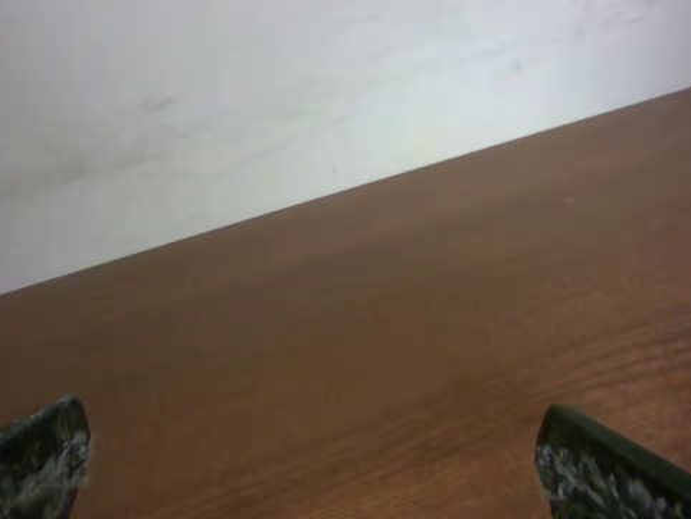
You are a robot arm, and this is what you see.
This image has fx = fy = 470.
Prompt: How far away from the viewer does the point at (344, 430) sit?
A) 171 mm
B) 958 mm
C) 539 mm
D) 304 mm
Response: D

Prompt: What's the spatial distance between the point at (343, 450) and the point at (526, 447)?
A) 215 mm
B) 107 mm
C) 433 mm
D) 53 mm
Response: B

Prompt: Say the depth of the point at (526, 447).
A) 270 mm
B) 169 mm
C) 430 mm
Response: A

